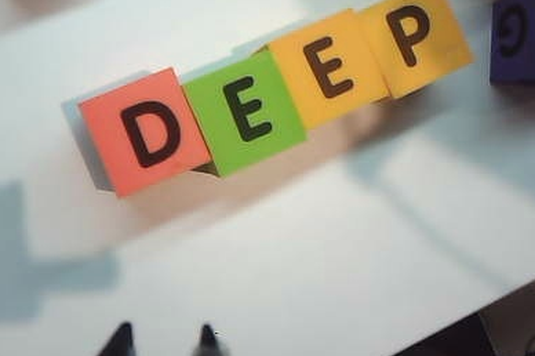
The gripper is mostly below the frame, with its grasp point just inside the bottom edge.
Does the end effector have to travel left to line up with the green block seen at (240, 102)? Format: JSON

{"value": false}

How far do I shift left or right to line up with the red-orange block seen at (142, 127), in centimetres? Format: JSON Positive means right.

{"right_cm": -3.4}

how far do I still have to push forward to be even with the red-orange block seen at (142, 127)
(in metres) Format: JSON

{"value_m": 0.196}

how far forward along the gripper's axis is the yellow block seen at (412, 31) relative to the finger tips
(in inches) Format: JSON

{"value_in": 9.6}

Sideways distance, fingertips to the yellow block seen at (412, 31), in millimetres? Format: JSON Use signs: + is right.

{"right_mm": 105}

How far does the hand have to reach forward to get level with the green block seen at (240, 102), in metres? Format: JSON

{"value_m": 0.209}

